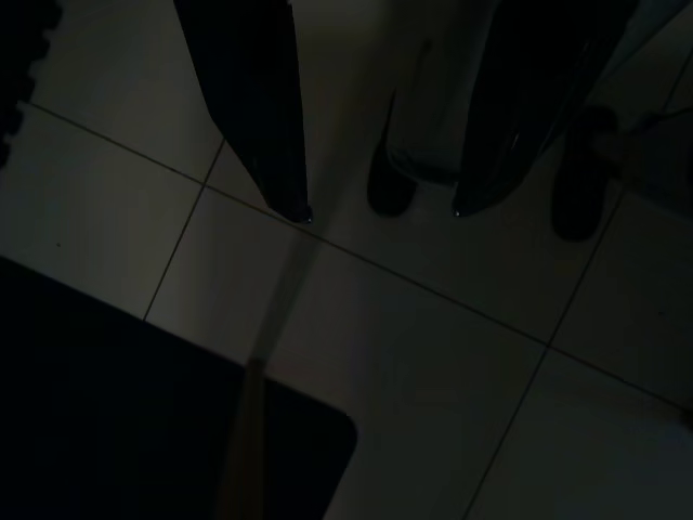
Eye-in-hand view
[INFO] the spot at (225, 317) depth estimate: 687 mm
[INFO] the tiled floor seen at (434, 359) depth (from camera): 679 mm
